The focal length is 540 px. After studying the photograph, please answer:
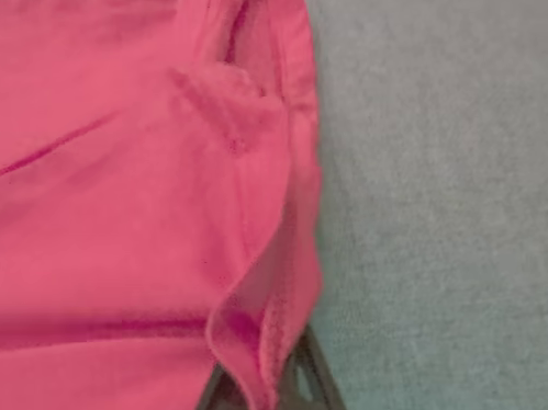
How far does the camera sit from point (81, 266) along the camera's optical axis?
0.145 metres

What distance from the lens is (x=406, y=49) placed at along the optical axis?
231mm

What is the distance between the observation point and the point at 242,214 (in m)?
0.145

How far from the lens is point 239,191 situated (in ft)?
0.490

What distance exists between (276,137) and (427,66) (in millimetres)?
99

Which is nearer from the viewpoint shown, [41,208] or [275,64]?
[41,208]

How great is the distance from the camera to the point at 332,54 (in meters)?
0.227

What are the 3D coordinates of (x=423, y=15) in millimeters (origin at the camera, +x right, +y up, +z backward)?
(64, 80, -246)

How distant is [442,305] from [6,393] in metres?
0.123

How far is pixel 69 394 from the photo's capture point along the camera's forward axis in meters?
0.126

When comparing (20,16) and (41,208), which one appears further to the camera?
(20,16)

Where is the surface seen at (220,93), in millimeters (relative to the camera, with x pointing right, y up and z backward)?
(-16, 32, -165)

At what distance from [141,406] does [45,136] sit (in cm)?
10.4

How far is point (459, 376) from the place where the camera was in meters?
0.149

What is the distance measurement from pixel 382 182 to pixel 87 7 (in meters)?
0.140

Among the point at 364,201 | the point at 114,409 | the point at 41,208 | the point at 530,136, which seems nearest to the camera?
the point at 114,409

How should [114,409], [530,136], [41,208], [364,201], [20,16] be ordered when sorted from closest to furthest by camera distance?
1. [114,409]
2. [41,208]
3. [364,201]
4. [530,136]
5. [20,16]

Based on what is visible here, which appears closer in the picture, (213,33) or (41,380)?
(41,380)

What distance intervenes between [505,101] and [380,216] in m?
0.077

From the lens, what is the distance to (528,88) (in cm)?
22.1

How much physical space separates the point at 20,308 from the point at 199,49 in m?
0.117

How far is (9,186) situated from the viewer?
16.3 centimetres

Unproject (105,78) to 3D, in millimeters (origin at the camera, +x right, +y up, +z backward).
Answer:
(-62, 46, -206)
